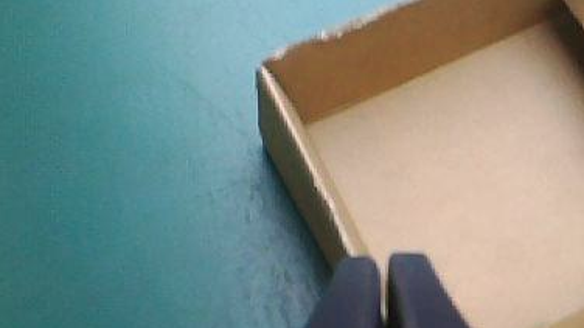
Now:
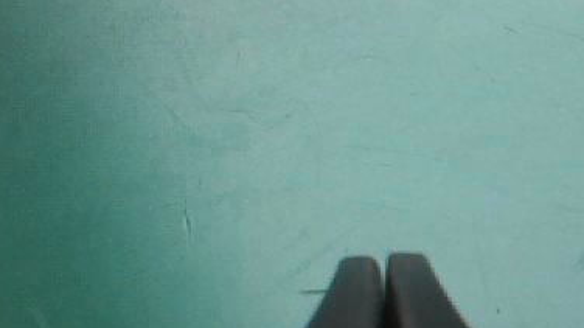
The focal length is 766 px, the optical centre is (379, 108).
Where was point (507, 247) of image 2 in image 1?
out of view
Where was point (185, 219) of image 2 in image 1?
out of view
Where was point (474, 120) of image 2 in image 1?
out of view
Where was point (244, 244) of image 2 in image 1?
out of view
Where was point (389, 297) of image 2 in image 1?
on the gripper
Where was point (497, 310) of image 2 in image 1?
out of view
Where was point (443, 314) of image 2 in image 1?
on the gripper
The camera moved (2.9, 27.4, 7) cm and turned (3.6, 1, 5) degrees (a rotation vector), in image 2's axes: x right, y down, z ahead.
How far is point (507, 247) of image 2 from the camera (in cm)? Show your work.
In image 1: out of view, so can't triangulate
Estimated depth ≈ 27.8 cm
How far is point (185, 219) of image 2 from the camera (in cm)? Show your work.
In image 1: out of view, so can't triangulate
Estimated depth ≈ 27.2 cm
